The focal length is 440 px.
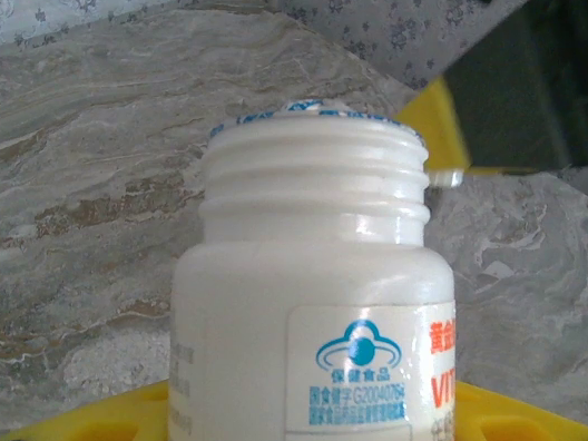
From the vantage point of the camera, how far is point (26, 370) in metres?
0.252

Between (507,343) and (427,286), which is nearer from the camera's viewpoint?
(427,286)

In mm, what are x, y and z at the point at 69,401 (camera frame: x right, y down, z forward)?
(-129, 104, 247)

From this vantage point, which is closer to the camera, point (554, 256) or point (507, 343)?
point (507, 343)

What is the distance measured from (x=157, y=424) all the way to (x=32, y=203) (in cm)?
31.7

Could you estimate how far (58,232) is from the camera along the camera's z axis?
31.8 centimetres

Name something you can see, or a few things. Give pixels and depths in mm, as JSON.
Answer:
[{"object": "uncapped white bottle", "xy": [312, 224], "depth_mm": 56}]

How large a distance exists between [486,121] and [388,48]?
56.6 cm

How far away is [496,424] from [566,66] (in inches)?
5.53

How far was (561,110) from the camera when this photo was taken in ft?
0.509

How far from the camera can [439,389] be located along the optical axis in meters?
0.059

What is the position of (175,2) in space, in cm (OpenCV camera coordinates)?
(-15.9, -29.2, 59.6)

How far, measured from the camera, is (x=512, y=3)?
0.552 metres

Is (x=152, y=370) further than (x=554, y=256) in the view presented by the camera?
No

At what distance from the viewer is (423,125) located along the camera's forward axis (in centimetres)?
16.5

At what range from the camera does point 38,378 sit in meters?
0.251

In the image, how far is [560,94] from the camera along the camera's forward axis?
6.11 inches
